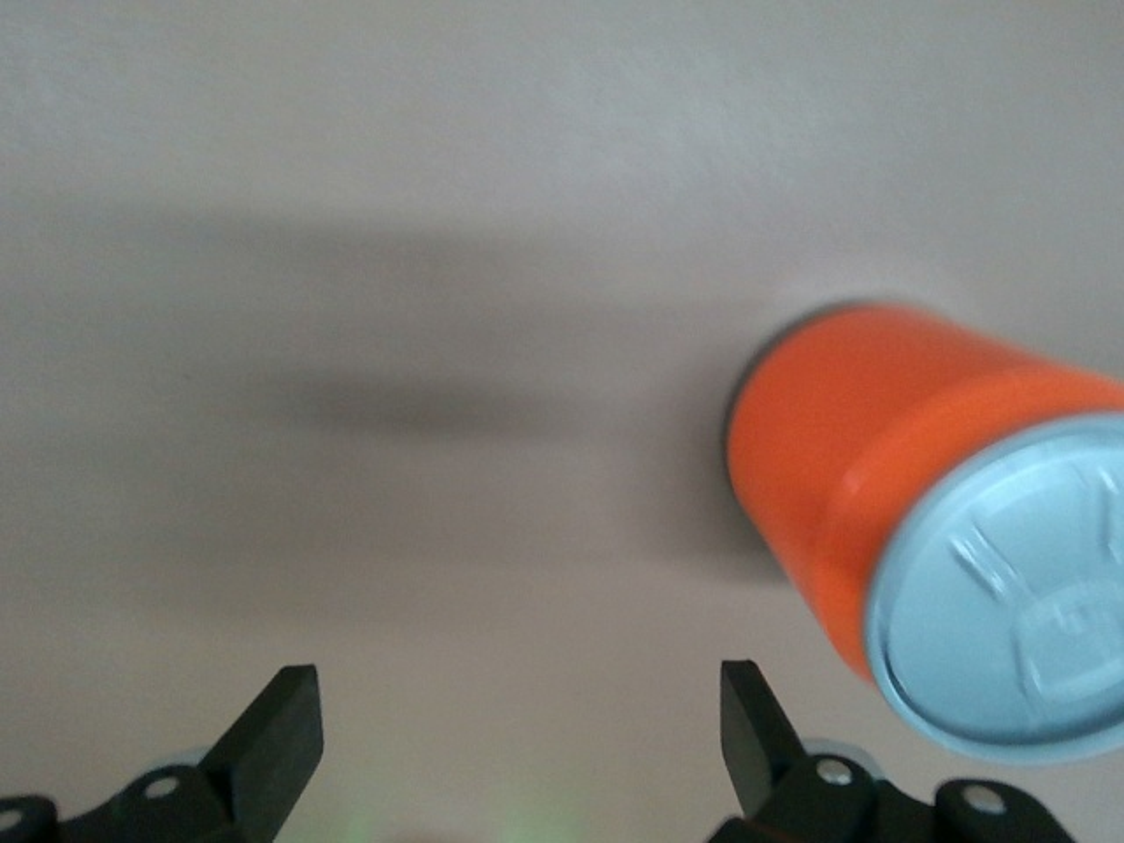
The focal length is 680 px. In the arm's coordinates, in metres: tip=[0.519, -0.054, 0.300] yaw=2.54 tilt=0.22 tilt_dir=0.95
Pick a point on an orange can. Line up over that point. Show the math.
Orange can: pixel (884, 420)
Going straight down, the gripper lands at: (545, 365)
Gap right in the image ≈ 0.152 m
Gap up in the image ≈ 0.012 m (measured parallel to the ground, though from here the point appears below the landing spot)
Image right, in the arm's axes = (cos(yaw), sin(yaw)) = (cos(2.54), sin(2.54)) = (-0.824, 0.566)
Image up, in the arm's axes = (-sin(yaw), cos(yaw)) = (-0.566, -0.824)
Move = gap right × image right + gap up × image up = 0.152 × (-0.824, 0.566) + 0.012 × (-0.566, -0.824) = (-0.132, 0.076) m
Goal = tip + move = (0.519, -0.054) + (-0.132, 0.076) = (0.387, 0.022) m
Distance to move = √((-0.132)² + 0.076²) = 0.152 m
Already lined up (within 0.02 m)? 0.152 ≥ 0.02, so no
